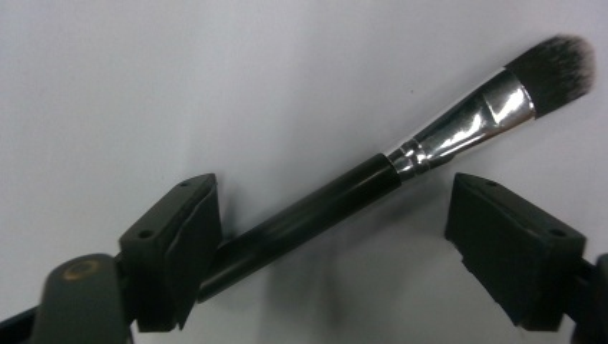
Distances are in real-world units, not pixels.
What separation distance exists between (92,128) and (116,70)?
0.066 ft

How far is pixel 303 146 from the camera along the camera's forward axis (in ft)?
0.33

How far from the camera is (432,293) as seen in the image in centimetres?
10.3

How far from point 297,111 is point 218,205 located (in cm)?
3.9

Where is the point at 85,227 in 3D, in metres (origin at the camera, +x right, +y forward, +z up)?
(-0.072, 0.101, -0.018)

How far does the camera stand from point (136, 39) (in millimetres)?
99

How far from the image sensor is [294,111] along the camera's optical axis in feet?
0.33

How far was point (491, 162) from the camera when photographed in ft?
0.33

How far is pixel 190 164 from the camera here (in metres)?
0.10

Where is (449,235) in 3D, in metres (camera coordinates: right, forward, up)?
(0.043, 0.091, -0.019)

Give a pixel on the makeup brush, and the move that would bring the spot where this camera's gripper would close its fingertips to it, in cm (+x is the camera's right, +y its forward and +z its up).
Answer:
[373,179], offset (1.1, -1.5, 0.4)

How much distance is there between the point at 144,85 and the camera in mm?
100

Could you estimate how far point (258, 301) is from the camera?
103mm

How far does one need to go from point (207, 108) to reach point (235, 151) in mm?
17

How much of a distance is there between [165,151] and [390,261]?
0.270 feet
